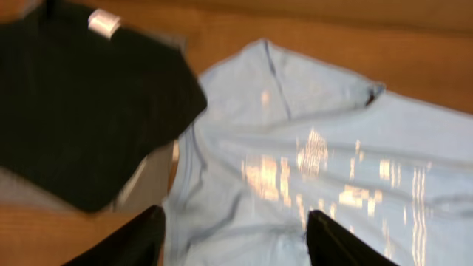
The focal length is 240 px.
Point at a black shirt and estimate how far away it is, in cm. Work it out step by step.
Position in the image: (81, 103)
Endpoints: (37, 184), (123, 29)
Apparent size = √((123 - 37)² + (184 - 29)²) = 177 px
Actual size ≈ 19.4 cm
Depth = focal length × actual size / apparent size = 240 × 19.4 / 177 = 26.3 cm
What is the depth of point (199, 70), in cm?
42.1
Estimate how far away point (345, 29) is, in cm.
46.5
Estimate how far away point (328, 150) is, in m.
0.420
